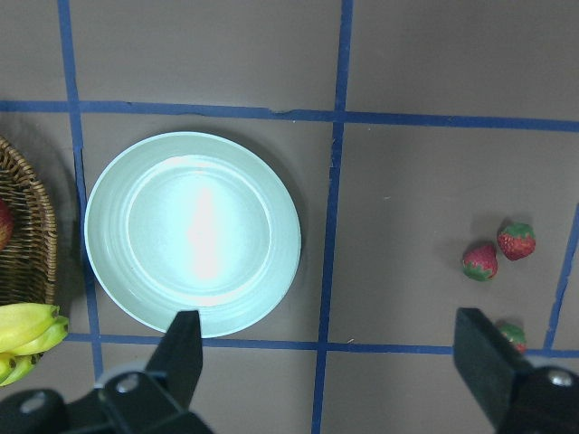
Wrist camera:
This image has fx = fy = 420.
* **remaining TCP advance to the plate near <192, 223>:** 24 cm.
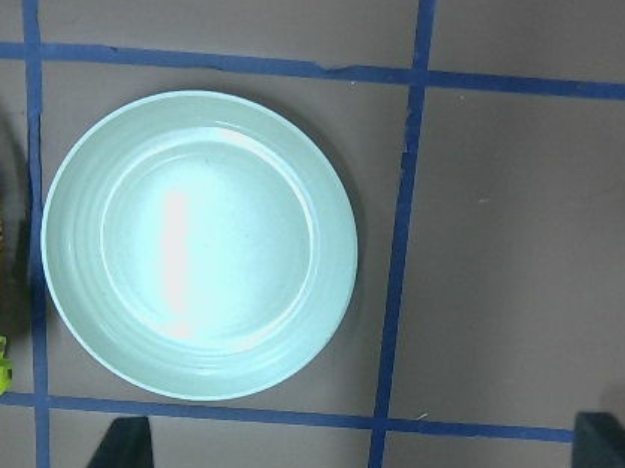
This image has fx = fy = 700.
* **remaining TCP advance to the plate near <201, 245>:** 30 cm.
